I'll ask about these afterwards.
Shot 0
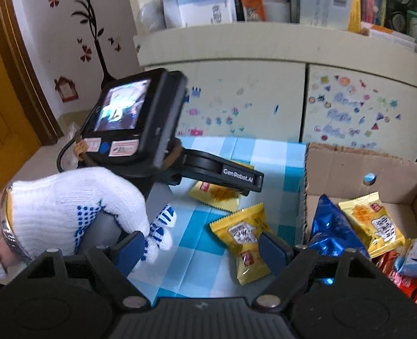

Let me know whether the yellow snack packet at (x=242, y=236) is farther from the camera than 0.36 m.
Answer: no
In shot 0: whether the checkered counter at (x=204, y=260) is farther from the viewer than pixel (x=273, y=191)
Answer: no
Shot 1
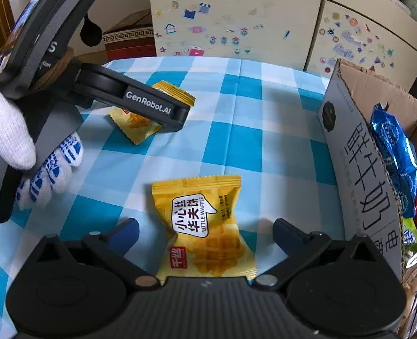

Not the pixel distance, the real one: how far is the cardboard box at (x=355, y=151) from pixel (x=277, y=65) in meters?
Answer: approximately 0.225 m
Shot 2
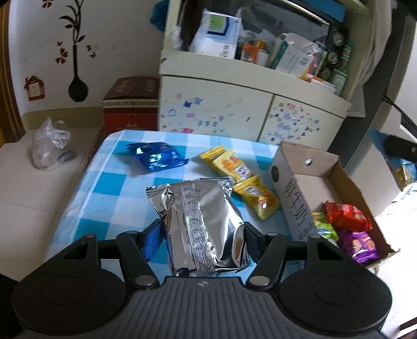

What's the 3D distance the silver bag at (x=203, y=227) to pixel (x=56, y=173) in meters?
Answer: approximately 0.827 m
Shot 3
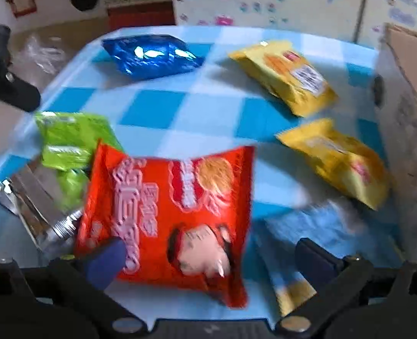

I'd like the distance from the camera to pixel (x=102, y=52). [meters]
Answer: approximately 0.358 m
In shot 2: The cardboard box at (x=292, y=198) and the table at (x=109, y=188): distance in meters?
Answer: approximately 0.322 m
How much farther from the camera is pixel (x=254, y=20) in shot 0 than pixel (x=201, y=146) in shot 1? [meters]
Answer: 0.088 m
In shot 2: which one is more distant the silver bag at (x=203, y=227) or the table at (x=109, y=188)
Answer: the table
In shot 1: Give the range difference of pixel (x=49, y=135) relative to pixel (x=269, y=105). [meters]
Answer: approximately -0.124 m
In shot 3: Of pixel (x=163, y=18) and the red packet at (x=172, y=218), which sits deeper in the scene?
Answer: pixel (x=163, y=18)
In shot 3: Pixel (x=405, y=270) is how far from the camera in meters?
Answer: approximately 0.071 m
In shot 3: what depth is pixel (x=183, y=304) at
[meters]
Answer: approximately 0.153 m
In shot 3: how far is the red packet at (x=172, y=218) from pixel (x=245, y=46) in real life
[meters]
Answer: approximately 0.269 m
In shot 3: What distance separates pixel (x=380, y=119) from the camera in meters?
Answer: approximately 0.226 m
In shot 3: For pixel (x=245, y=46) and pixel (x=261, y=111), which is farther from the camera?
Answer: pixel (x=245, y=46)
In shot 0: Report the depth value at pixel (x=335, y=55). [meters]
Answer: approximately 0.259 m
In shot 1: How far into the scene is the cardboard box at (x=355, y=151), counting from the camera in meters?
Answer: approximately 0.142 m
